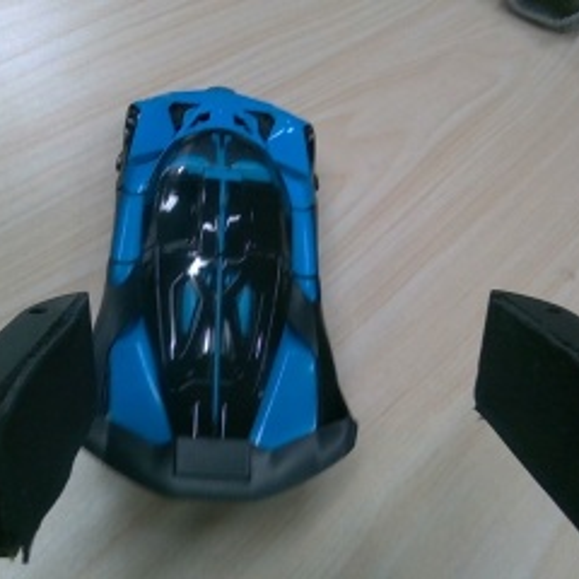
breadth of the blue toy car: 59 mm
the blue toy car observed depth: 127 mm
